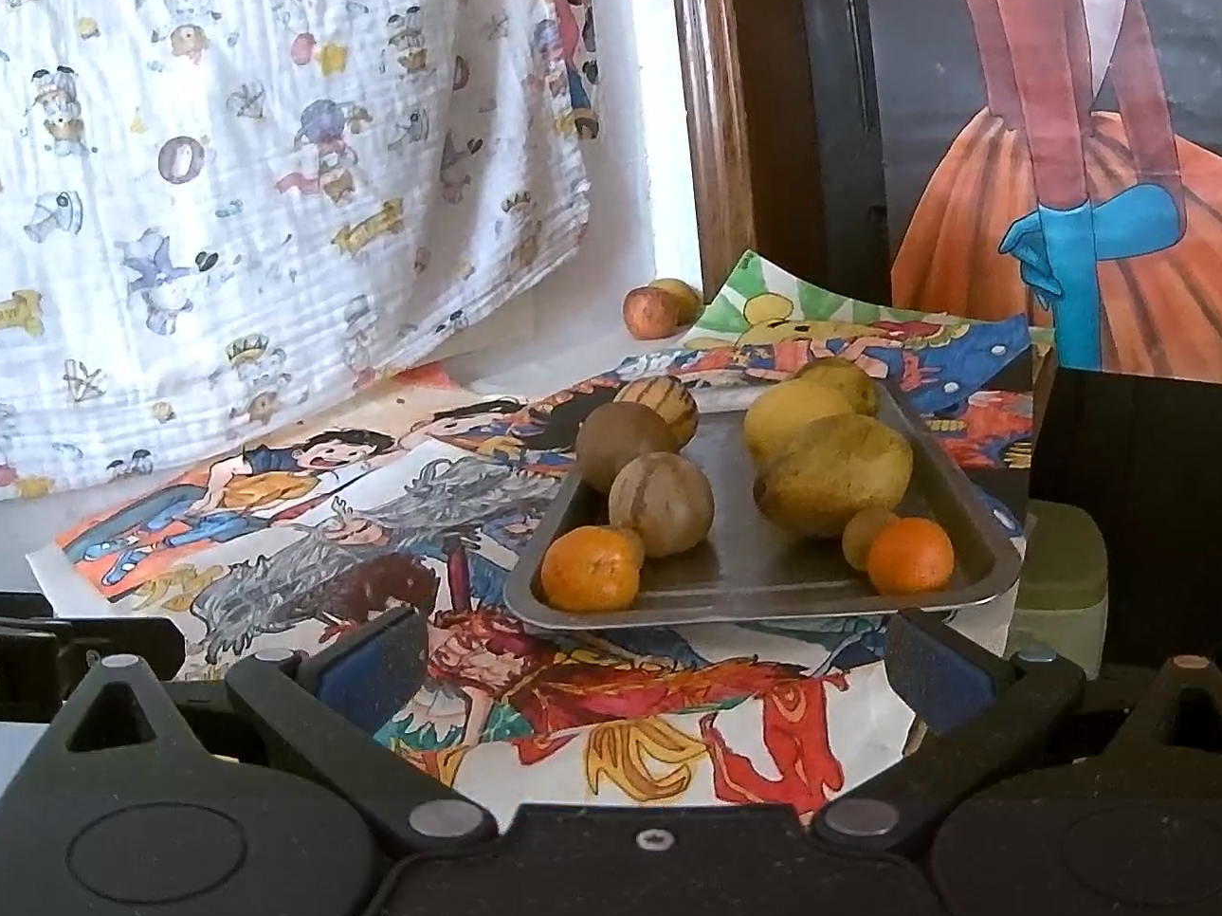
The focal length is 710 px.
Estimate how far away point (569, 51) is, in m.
0.707
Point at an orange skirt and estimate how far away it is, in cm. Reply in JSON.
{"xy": [1203, 309], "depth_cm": 69.9}
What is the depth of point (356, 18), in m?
0.468
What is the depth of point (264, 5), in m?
0.404
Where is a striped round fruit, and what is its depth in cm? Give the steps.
Pixel: (660, 386)
Edges: (636, 381), (697, 428)
Size in pixels = sqrt((697 - 636)**2 + (428 - 381)**2) = 77 px
Physical size ~ 4.6 cm
Depth = focal length * physical size / size in pixels = 710 * 4.6 / 77 = 42.4 cm
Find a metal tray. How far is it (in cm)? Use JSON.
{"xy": [750, 570], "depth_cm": 29.7}
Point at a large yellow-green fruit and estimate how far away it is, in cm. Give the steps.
Pixel: (845, 463)
Edges: (791, 530), (885, 426)
Size in pixels = sqrt((885 - 791)**2 + (530 - 426)**2) = 140 px
Physical size ~ 6.1 cm
Depth = focal length * physical size / size in pixels = 710 * 6.1 / 140 = 30.9 cm
